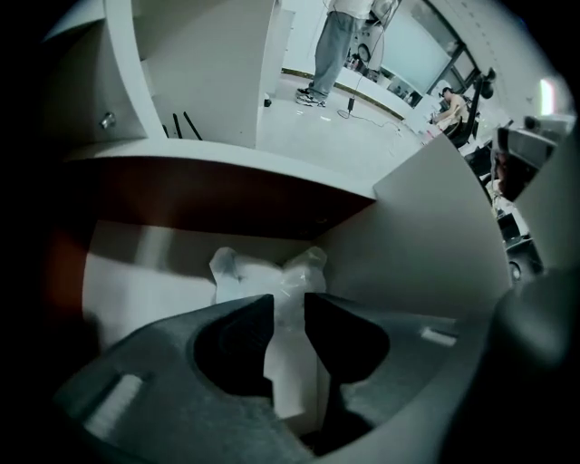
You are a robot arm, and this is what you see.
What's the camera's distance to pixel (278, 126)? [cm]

About 68.8 cm from the camera.

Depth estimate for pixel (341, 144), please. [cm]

77.2 cm, roughly.

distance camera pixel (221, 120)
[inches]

I'd say 16.3 in.

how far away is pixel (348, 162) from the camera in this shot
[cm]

About 71.7 cm.

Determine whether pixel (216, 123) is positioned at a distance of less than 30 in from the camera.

yes

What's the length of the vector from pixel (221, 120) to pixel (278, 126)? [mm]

roughly 386 mm

